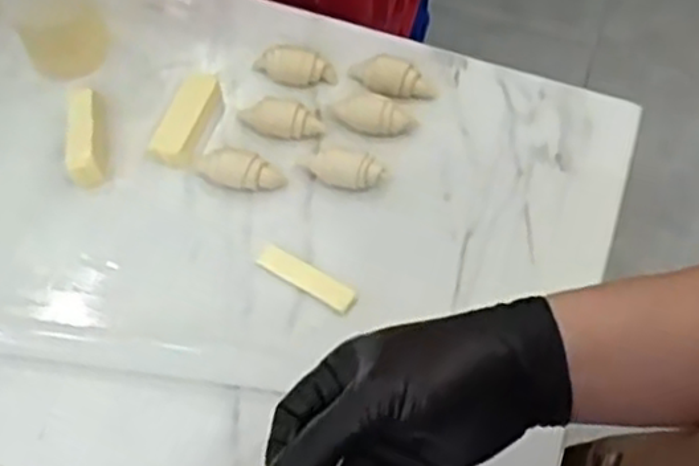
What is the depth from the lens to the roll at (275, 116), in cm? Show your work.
Edges: (238, 115), (323, 126)
Real size parallel to the image plane ≈ 6.9 cm
Apparent size = √((323 − 238)² + (126 − 115)²) = 86 px
Focal length ≈ 850 px
Depth = focal length × real size / apparent size = 850 × 6.9 / 86 = 68.2 cm
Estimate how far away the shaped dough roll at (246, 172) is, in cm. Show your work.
Edges: (196, 162), (285, 184)
Real size parallel to the image plane ≈ 7.0 cm
Apparent size = √((285 − 196)² + (184 − 162)²) = 92 px
Depth = focal length × real size / apparent size = 850 × 7.0 / 92 = 64.7 cm
